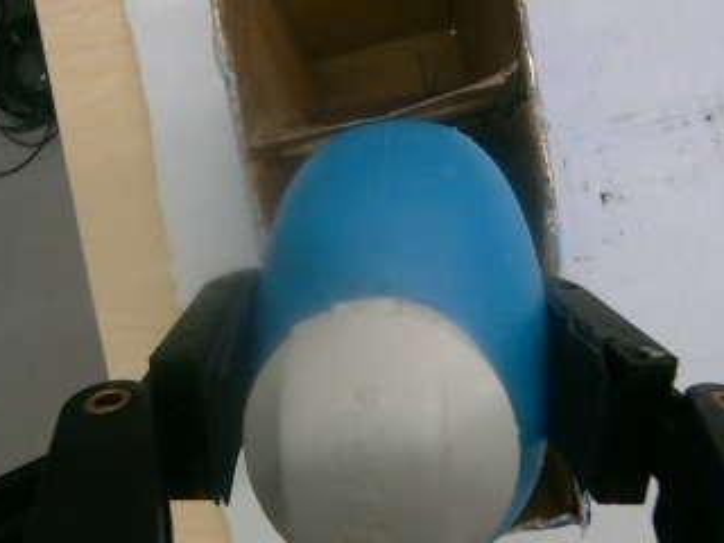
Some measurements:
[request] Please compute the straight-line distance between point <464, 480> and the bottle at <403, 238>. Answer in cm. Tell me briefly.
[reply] Point <464, 480> and the bottle at <403, 238> are 3.4 centimetres apart.
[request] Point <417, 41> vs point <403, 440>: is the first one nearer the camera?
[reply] Nope
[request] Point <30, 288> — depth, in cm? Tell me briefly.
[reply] From where the picture was taken, point <30, 288> is about 112.4 centimetres away.
